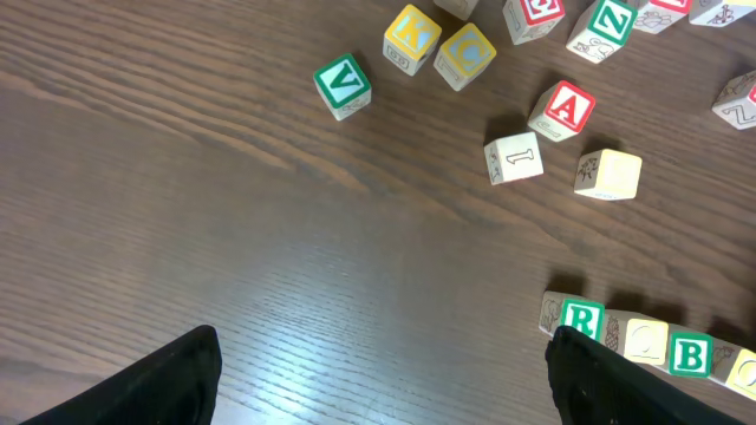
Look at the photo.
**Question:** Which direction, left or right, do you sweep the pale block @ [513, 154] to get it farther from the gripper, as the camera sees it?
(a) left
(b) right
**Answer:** b

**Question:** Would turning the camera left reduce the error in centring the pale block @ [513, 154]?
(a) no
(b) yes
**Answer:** a

